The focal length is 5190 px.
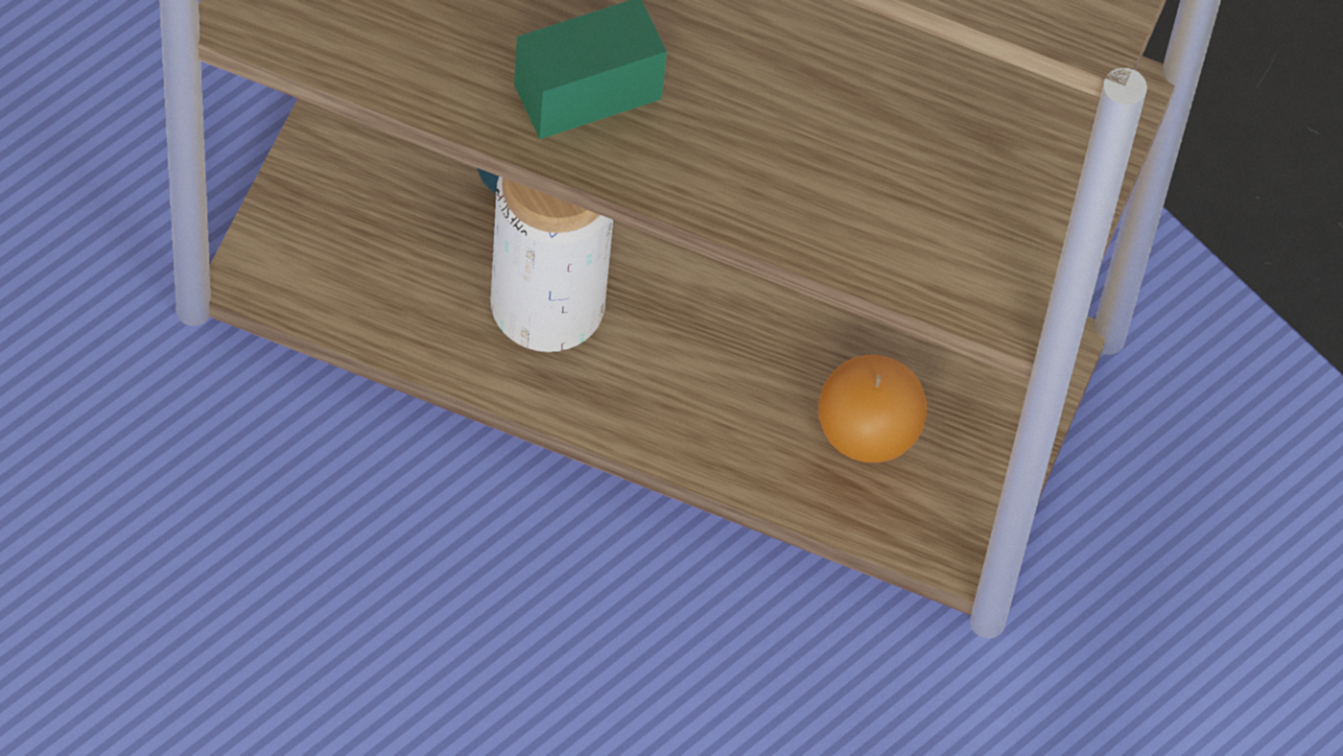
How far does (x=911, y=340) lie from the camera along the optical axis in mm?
2968

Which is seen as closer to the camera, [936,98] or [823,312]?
[936,98]

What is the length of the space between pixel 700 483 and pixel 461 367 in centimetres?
15.2

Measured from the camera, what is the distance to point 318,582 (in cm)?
289.2

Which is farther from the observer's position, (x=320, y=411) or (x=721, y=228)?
(x=320, y=411)

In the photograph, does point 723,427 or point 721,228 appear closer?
point 721,228

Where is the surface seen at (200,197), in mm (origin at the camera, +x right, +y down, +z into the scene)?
(-258, -99, 2843)

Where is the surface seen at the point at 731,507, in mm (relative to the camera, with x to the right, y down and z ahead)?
(34, 72, 2910)

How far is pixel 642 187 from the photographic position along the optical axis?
2683mm

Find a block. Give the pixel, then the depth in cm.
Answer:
[589, 67], 266.0 cm

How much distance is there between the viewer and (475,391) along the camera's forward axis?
2936 mm

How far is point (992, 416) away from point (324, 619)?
39.6cm

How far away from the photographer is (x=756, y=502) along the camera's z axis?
291.3 centimetres

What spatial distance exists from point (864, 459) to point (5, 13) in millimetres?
584

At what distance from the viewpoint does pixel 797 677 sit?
2881 mm

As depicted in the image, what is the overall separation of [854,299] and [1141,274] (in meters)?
0.303

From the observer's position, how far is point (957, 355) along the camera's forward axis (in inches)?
116.72

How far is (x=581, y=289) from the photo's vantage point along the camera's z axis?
289.0cm
